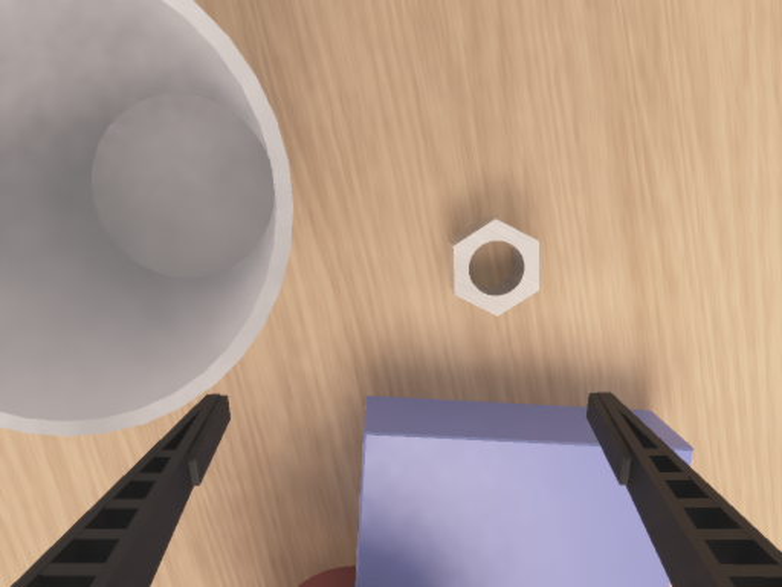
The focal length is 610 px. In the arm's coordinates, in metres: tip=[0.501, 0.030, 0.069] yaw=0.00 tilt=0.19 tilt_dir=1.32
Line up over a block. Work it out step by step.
Block: pixel (497, 499)
Spot straight below the gripper: (400, 356)
Gap right in the image ≈ 0.027 m
Gap up in the image ≈ -0.036 m
Image right, in the arm's axes = (cos(yaw), sin(yaw)) = (cos(0.00), sin(0.00)) = (1.000, 0.000)
Image up, in the arm's axes = (-sin(yaw), cos(yaw)) = (0.000, 1.000)
Move = gap right × image right + gap up × image up = 0.027 × (1.000, 0.000) + (-0.036) × (0.000, 1.000) = (0.027, -0.036) m
Goal = tip + move = (0.501, 0.030) + (0.027, -0.036) = (0.528, -0.006) m
Distance to move = √(0.027² + (-0.036)²) = 0.045 m
Lined up to begin with (within 0.02 m)? 0.045 ≥ 0.02, so no
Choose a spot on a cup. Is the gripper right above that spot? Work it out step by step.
Cup: pixel (130, 211)
Spot straight below the gripper: (400, 356)
Gap right in the image ≈ -0.082 m
Gap up in the image ≈ 0.049 m
Image right, in the arm's axes = (cos(yaw), sin(yaw)) = (cos(0.00), sin(0.00)) = (1.000, 0.000)
Image up, in the arm's axes = (-sin(yaw), cos(yaw)) = (0.000, 1.000)
Move = gap right × image right + gap up × image up = -0.082 × (1.000, 0.000) + 0.049 × (0.000, 1.000) = (-0.082, 0.049) m
Goal = tip + move = (0.501, 0.030) + (-0.082, 0.049) = (0.419, 0.079) m
Distance to move = √((-0.082)² + 0.049²) = 0.096 m
Lined up (within 0.02 m)? 0.096 ≥ 0.02, so no
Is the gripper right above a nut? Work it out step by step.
Nut: pixel (515, 282)
Spot straight below the gripper: (400, 356)
Gap right in the image ≈ 0.035 m
Gap up in the image ≈ 0.026 m
Image right, in the arm's axes = (cos(yaw), sin(yaw)) = (cos(0.00), sin(0.00)) = (1.000, 0.000)
Image up, in the arm's axes = (-sin(yaw), cos(yaw)) = (0.000, 1.000)
Move = gap right × image right + gap up × image up = 0.035 × (1.000, 0.000) + 0.026 × (0.000, 1.000) = (0.035, 0.026) m
Goal = tip + move = (0.501, 0.030) + (0.035, 0.026) = (0.536, 0.056) m
Distance to move = √(0.035² + 0.026²) = 0.044 m
Lined up (within 0.02 m)? 0.044 ≥ 0.02, so no
